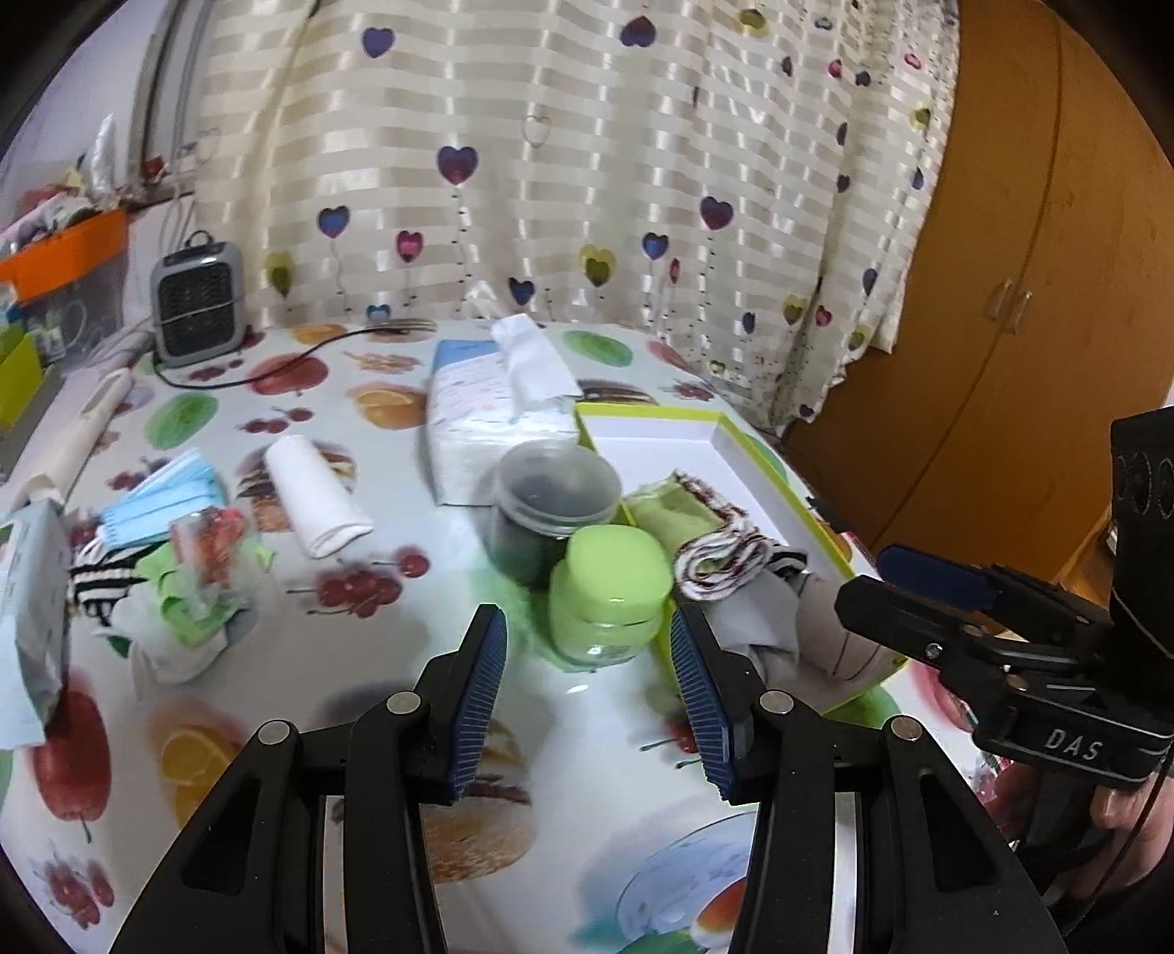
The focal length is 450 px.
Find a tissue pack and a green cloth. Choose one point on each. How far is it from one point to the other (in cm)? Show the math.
Tissue pack: pixel (475, 415), depth: about 25.5 cm
Green cloth: pixel (666, 511), depth: about 24.9 cm
Offset in the image plane: about 12.3 cm
Depth offset = 25.5 - 24.9 = 0.6 cm
Straight-line distance = sqrt(offset in the image plane^2 + depth offset^2) = sqrt(12.3^2 + 0.6^2) = 12.3 cm
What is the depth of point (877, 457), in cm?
90.0
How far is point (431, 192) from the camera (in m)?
0.51
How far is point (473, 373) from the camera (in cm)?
29.4
